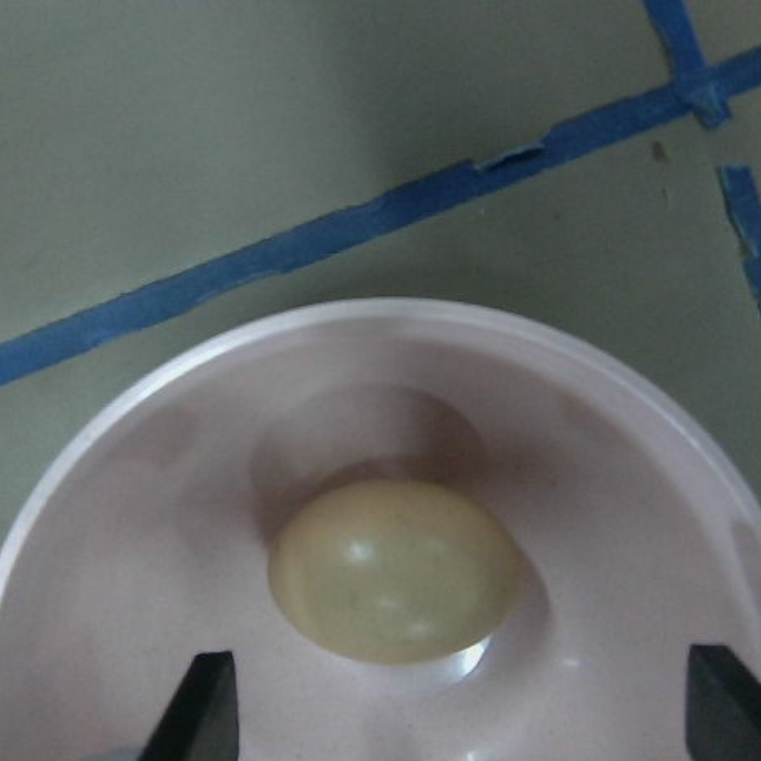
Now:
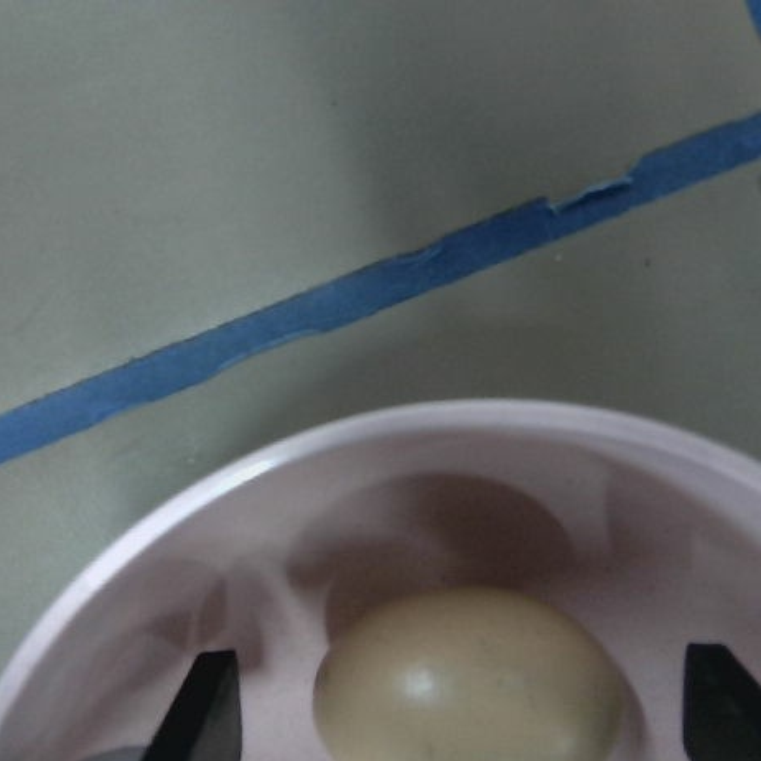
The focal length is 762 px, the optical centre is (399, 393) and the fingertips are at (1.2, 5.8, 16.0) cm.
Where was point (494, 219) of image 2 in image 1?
[429, 178]
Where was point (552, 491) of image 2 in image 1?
[468, 398]
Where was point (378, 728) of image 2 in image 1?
[315, 584]
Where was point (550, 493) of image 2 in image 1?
[467, 400]
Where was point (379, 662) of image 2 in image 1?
[318, 532]
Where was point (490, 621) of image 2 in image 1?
[408, 501]
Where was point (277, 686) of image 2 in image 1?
[241, 564]
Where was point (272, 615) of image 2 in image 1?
[237, 505]
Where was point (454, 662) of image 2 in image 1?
[377, 531]
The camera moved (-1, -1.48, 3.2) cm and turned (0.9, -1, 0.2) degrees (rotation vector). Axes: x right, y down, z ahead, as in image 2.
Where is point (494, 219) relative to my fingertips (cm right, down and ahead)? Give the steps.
Same point in image 1: (429, 178)
Lens distortion: small
With the camera's turn undone = (429, 178) rotated by (-0.9, 1, -0.2) degrees = (441, 191)
Disparity in x = 441 − 494 = -53 px
Pixels from centre = 441 − 399 = 42 px
Depth = (focal length × move right − pixels from centre × move ahead) ÷ disparity = (762 × (-1) − 42 × 3.2) ÷ (-53) = (-762 − 134.4) ÷ (-53) = -896.4 ÷ (-53) = 16.9 cm
Right of the camera = (x − centre x) × depth ÷ focal length = (494 − 399) × 16.9 ÷ 762 = 2.1 cm
Down from the camera = (y − centre y) × depth ÷ focal length = (219 − 393) × 16.9 ÷ 762 = -3.9 cm
Offset = (right, down, depth) − fingertips = (2.1, -3.9, 16.9) − (1.2, 5.8, 16.0) = (0.9, -9.7, 0.9) cm
Between the fingers? no
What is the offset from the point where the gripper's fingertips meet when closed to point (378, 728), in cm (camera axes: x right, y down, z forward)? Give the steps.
Same point in image 1: (315, 584)
Lens distortion: small
With the camera's turn undone = (315, 584) rotated by (-0.9, 1, -0.2) degrees = (329, 597)
Disparity in y = 597 − 728 = -131 px
Pixels from centre = 597 − 393 = 204 px
Depth = (focal length × move down − pixels from centre × move ahead) ÷ disparity = (762 × (-1.48) − 204 × 3.2) ÷ (-131) = (-1127.76 − 652.8) ÷ (-131) = -1780.56 ÷ (-131) = 13.6 cm
Right of the camera = (x − centre x) × depth ÷ focal length = (378 − 399) × 13.6 ÷ 762 = -0.4 cm
Down from the camera = (y − centre y) × depth ÷ focal length = (728 − 393) × 13.6 ÷ 762 = 6.0 cm
Offset = (right, down, depth) − fingertips = (-0.4, 6.0, 13.6) − (1.2, 5.8, 16.0) = (-1.6, 0.2, -2.4) cm
Between the fingers? yes
